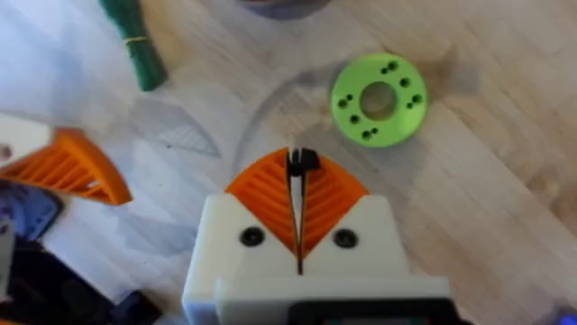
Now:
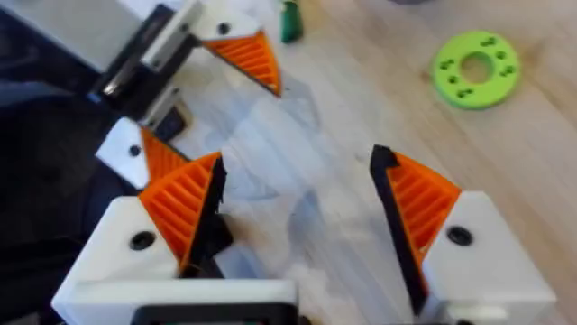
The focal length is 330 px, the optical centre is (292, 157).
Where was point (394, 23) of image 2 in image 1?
[278, 44]
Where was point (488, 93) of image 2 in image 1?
[395, 131]
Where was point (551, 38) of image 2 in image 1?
[459, 42]
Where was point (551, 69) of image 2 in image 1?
[461, 82]
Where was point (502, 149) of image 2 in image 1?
[417, 184]
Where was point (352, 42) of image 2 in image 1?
[231, 77]
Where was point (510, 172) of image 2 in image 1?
[427, 208]
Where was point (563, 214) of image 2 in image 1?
[480, 242]
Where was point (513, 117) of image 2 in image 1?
[426, 146]
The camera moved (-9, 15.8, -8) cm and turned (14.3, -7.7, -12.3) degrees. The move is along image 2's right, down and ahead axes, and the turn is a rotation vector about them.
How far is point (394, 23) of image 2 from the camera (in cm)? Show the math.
In image 1: (278, 44)
Lens distortion: small
With the camera's turn undone = (278, 44) rotated by (-14.3, 7.7, 12.3) degrees = (337, 134)
Shift in y = 134 - 23 = 111 px
Pixels from centre = 134 - 157 = -23 px
Depth = (focal length × move down - pixels from centre × move ahead) / shift = (330 × 15.8 - (-23) × (-8)) / 111 = (5214 - 184) / 111 = 5030 / 111 = 45.3 cm
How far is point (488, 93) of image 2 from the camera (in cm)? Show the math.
In image 1: (395, 131)
Lens distortion: small
With the camera's turn undone = (395, 131) rotated by (-14.3, 7.7, 12.3) degrees = (443, 244)
Shift in y = 244 - 93 = 151 px
Pixels from centre = 244 - 157 = 87 px
Depth = (focal length × move down - pixels from centre × move ahead) / shift = (330 × 15.8 - 87 × (-8)) / 151 = (5214 - (-696)) / 151 = 5910 / 151 = 39.1 cm
